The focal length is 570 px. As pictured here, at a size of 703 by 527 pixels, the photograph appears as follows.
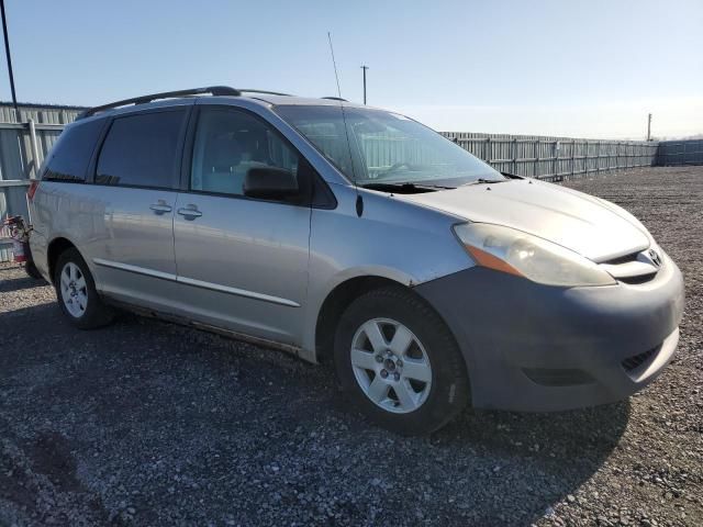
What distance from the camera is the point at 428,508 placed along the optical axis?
7.95ft

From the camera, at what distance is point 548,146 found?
24141 mm

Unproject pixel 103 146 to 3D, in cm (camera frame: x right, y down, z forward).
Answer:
(-200, -95, 462)

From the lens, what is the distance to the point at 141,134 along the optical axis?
430cm

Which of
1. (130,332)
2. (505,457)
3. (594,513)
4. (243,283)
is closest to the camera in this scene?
(594,513)

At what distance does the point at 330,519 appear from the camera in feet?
7.77

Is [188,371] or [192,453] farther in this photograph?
[188,371]

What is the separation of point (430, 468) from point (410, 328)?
0.67 metres

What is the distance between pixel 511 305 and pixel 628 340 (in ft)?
1.83

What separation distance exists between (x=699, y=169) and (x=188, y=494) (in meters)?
36.8

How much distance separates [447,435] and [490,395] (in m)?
0.47

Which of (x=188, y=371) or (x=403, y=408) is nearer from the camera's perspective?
(x=403, y=408)

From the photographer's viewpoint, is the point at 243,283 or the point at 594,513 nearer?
the point at 594,513

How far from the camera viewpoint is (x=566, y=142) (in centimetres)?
2600

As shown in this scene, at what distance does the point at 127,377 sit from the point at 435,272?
240 centimetres

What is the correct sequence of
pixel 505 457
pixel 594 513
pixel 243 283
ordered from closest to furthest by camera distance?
1. pixel 594 513
2. pixel 505 457
3. pixel 243 283

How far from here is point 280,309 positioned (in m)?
3.32

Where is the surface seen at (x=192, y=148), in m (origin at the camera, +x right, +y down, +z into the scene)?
(-1.07, -0.78, 3.86)

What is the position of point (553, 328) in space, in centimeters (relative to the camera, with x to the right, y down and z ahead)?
(87, 28, 246)

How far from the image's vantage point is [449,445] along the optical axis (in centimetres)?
291

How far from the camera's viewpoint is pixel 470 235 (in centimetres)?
267

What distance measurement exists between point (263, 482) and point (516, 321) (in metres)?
1.37

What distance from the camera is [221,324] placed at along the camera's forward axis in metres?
3.71
